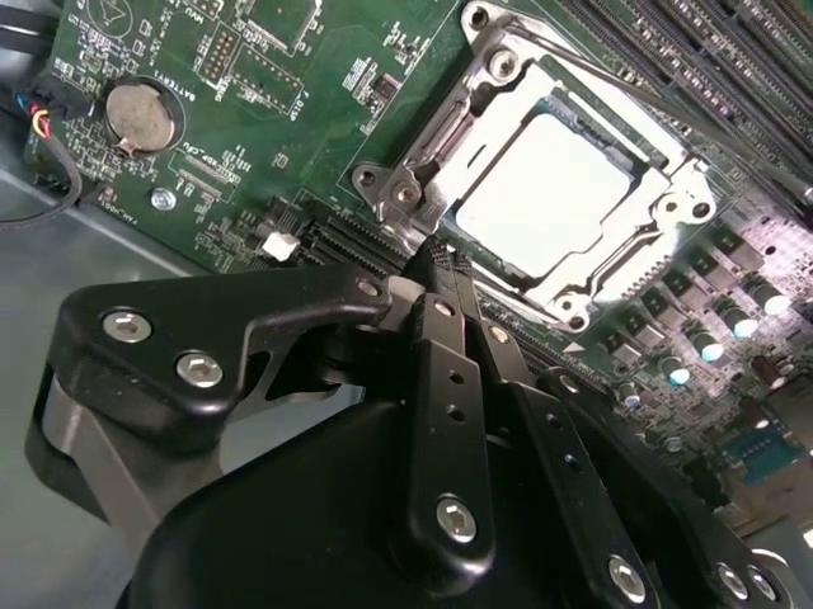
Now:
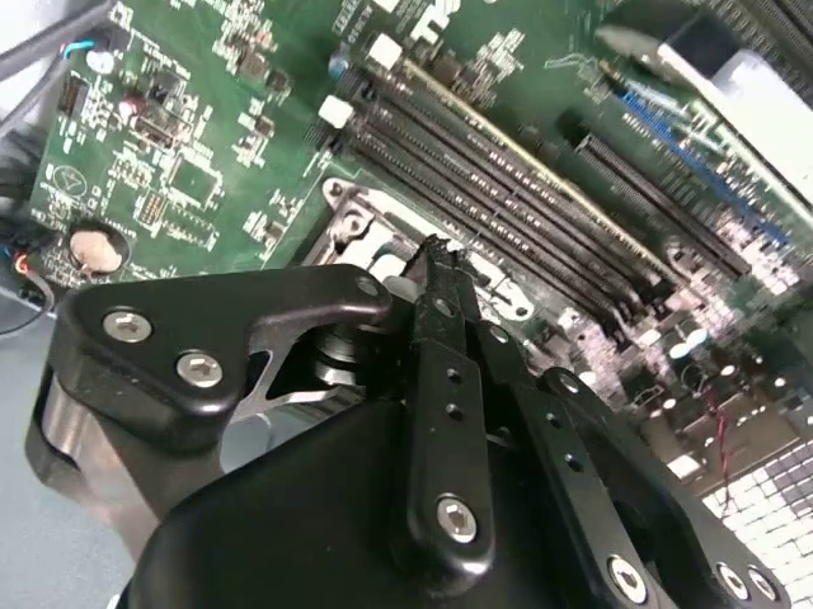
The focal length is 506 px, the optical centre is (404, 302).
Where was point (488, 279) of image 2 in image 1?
[665, 160]
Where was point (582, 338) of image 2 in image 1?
[771, 251]
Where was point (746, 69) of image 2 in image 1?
out of view
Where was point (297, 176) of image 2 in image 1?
[428, 1]
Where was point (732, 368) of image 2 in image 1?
out of view
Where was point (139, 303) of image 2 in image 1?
on the gripper
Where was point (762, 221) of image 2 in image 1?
out of view
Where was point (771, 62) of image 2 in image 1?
out of view
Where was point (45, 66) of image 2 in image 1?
out of view
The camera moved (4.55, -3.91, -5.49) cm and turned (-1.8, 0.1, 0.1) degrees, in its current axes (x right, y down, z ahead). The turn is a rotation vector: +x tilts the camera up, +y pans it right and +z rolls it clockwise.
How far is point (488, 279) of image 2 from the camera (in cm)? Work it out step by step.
Same point in image 1: (665, 160)
Lens distortion: small
With the camera's turn undone = (665, 160) rotated by (1.8, -0.1, -0.1) degrees = (666, 142)
Shift in x = 666 - 488 = 178 px
Pixels from centre = 666 - 404 = 262 px
Depth = (focal length · move right - pixels from centre · move ahead) / shift = (506 · 4.55 - 262 · (-5.49)) / 178 = (2302.3 - (-1438.38)) / 178 = 3740.68 / 178 = 21.0 cm
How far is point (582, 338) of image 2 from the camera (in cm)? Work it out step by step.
Same point in image 1: (771, 251)
Lens distortion: small
With the camera's turn undone = (771, 251) rotated by (1.8, -0.1, -0.1) degrees = (771, 234)
Shift in x = 771 - 582 = 189 px
Pixels from centre = 771 - 404 = 367 px
Depth = (focal length · move right - pixels from centre · move ahead) / shift = (506 · 4.55 - 367 · (-5.49)) / 189 = (2302.3 - (-2014.83)) / 189 = 4317.13 / 189 = 22.8 cm
